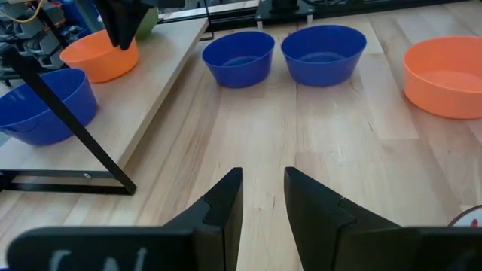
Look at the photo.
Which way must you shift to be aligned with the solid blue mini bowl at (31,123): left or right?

Should be left.

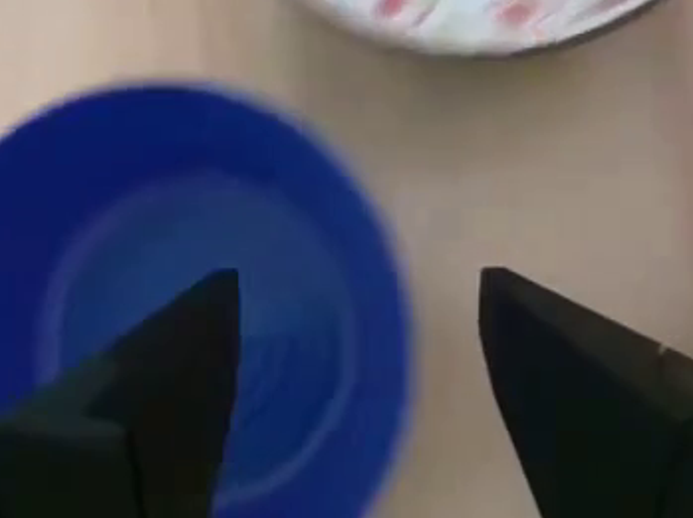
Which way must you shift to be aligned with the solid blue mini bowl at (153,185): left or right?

Should be left.

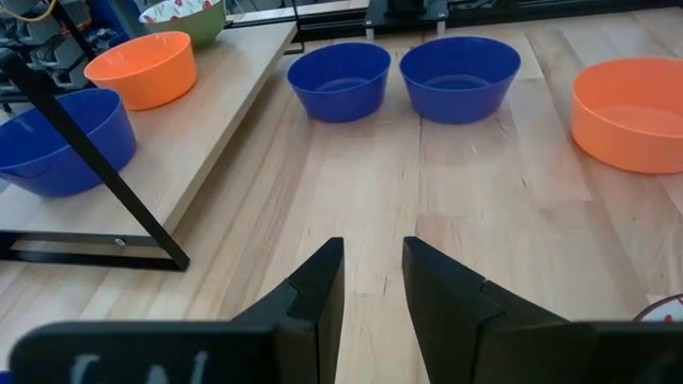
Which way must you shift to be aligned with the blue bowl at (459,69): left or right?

Should be right.

